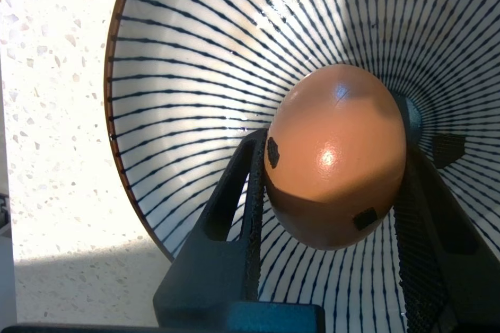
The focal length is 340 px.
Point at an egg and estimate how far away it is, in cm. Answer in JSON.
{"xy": [335, 137], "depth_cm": 8.5}
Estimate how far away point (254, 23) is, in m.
0.115
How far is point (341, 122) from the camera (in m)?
0.085
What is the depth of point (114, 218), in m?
0.163
